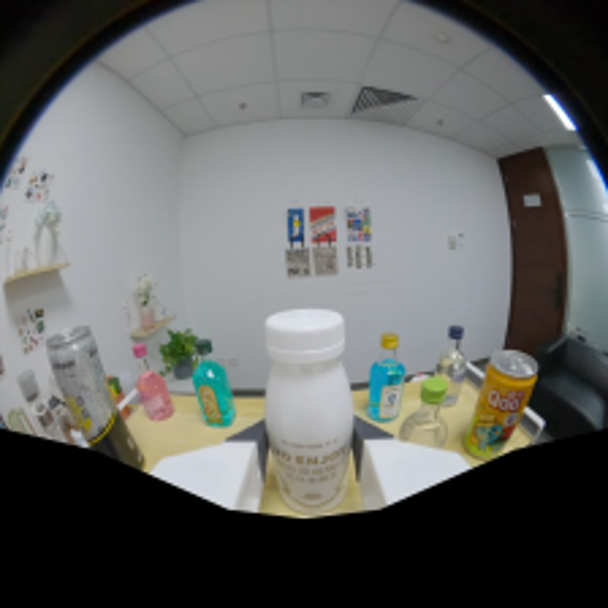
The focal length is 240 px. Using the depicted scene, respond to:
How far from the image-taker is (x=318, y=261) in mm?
1902

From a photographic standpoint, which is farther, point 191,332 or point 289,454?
point 191,332

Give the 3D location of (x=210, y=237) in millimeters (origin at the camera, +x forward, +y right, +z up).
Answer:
(1830, -787, 573)

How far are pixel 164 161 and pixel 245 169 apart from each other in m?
0.72

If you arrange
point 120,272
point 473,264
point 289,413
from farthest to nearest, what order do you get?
point 473,264 > point 120,272 > point 289,413

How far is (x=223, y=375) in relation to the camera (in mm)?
235

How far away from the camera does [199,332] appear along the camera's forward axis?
199.1cm

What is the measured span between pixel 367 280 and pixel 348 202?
683mm

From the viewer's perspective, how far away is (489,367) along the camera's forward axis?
0.481 ft

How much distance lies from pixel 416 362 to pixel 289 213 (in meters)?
1.83

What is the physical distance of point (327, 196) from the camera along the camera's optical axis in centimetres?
179.7

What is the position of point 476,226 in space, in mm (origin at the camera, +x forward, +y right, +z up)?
(1865, 1783, 820)

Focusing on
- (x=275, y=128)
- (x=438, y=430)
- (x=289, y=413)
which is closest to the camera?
(x=289, y=413)

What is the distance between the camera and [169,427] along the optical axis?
22.1 cm

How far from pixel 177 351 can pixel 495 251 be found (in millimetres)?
3069

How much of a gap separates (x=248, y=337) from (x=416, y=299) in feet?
5.07

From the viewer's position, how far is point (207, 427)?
0.23m

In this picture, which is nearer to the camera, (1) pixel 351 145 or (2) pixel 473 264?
(1) pixel 351 145

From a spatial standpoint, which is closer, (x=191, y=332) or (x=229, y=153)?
(x=191, y=332)

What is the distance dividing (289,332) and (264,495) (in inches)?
5.85

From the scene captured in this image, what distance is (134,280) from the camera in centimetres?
118.8

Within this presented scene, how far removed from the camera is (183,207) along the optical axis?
1762mm

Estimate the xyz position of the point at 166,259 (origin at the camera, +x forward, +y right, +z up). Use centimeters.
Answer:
(161.0, -107.3, 36.4)
